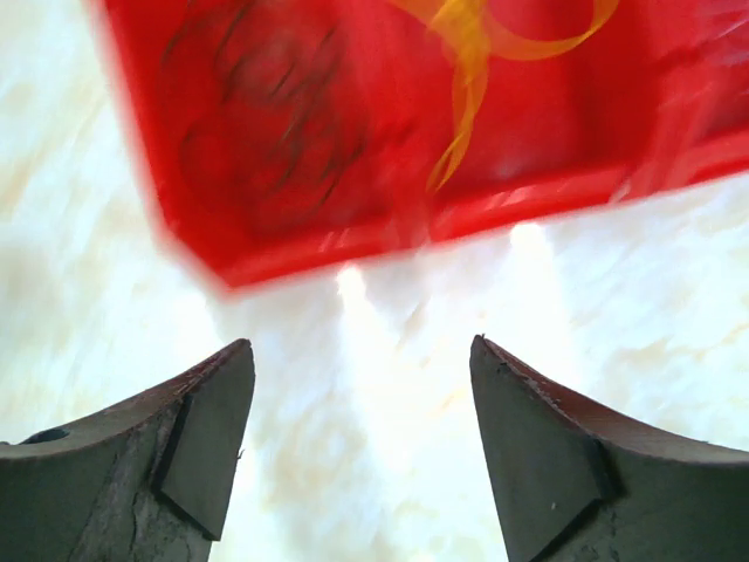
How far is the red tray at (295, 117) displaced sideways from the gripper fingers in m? 0.044 metres to the left.
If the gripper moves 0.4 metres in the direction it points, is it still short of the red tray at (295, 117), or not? Nope.
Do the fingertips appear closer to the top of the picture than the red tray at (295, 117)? Nope.
